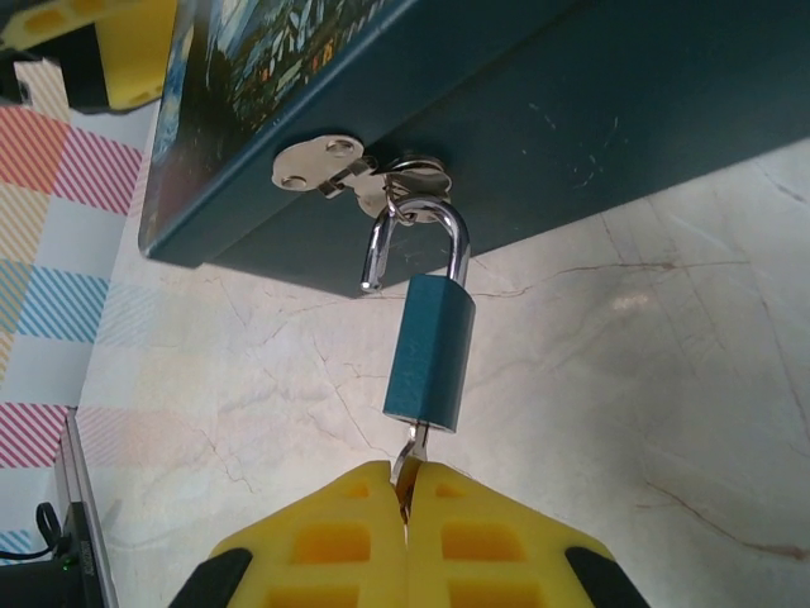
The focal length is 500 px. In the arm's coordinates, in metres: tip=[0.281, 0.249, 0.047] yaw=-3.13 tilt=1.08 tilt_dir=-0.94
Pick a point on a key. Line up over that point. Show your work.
Key: pixel (408, 460)
Spot straight below the gripper: (529, 489)
Offset right in the picture ~ 0.005 m (measured in the arm's xy plane; from this camera angle, the point appears left of the landing spot)
Offset up in the picture ~ 0.005 m
Picture right, in the arm's axes = (cos(yaw), sin(yaw)) = (cos(-3.13), sin(-3.13)) = (-1.000, -0.012)
Picture up, in the arm's axes = (-sin(yaw), cos(yaw)) = (0.012, -1.000)
Move = offset right * picture right + offset up * picture up = 0.005 * (-1.000, -0.012) + 0.005 * (0.012, -1.000) = (-0.005, -0.005) m
New position = tip + move = (0.281, 0.249) + (-0.005, -0.005) = (0.276, 0.244) m
Distance to move = sqrt((-0.005)**2 + (-0.005)**2) = 0.007 m
Lined up to begin with (within 0.02 m)? 0.007 < 0.02, so yes
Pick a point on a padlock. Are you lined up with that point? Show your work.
Padlock: pixel (430, 356)
Spot straight below the gripper: (529, 489)
Offset right in the picture ~ 0.015 m (measured in the arm's xy plane; from this camera angle, the point appears left of the landing spot)
Offset up in the picture ~ 0.022 m
Picture right, in the arm's axes = (cos(yaw), sin(yaw)) = (cos(-3.13), sin(-3.13)) = (-1.000, -0.012)
Picture up, in the arm's axes = (-sin(yaw), cos(yaw)) = (0.012, -1.000)
Move = offset right * picture right + offset up * picture up = 0.015 * (-1.000, -0.012) + 0.022 * (0.012, -1.000) = (-0.015, -0.022) m
New position = tip + move = (0.281, 0.249) + (-0.015, -0.022) = (0.266, 0.227) m
Distance to move = sqrt((-0.015)**2 + (-0.022)**2) = 0.027 m
Lined up (within 0.02 m)? 0.027 >= 0.02, so no
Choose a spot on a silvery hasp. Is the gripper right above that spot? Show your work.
Silvery hasp: pixel (336, 166)
Spot straight below the gripper: (529, 489)
Offset right in the picture ~ 0.008 m (measured in the arm's xy plane; from this camera angle, the point appears left of the landing spot)
Offset up in the picture ~ 0.057 m
Picture right, in the arm's axes = (cos(yaw), sin(yaw)) = (cos(-3.13), sin(-3.13)) = (-1.000, -0.012)
Picture up, in the arm's axes = (-sin(yaw), cos(yaw)) = (0.012, -1.000)
Move = offset right * picture right + offset up * picture up = 0.008 * (-1.000, -0.012) + 0.057 * (0.012, -1.000) = (-0.007, -0.057) m
New position = tip + move = (0.281, 0.249) + (-0.007, -0.057) = (0.274, 0.192) m
Distance to move = sqrt((-0.007)**2 + (-0.057)**2) = 0.057 m
Lined up (within 0.02 m)? 0.057 >= 0.02, so no
